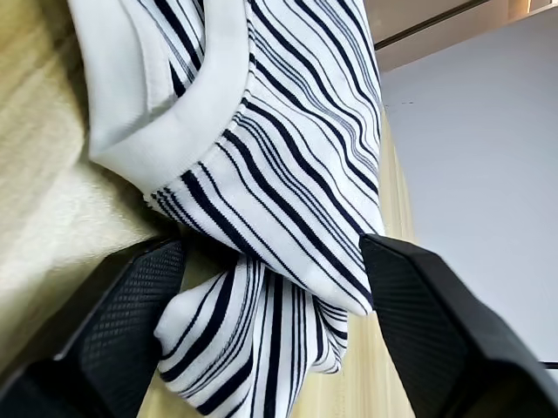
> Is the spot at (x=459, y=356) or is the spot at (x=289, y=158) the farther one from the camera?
spot at (x=289, y=158)
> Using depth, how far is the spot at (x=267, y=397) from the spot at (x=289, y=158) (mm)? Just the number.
94
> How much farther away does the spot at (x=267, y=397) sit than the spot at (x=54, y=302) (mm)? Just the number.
31
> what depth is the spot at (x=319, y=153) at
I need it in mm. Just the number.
127
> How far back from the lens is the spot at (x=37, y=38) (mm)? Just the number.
74
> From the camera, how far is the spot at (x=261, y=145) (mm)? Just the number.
104
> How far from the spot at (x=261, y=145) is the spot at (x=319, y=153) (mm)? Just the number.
35
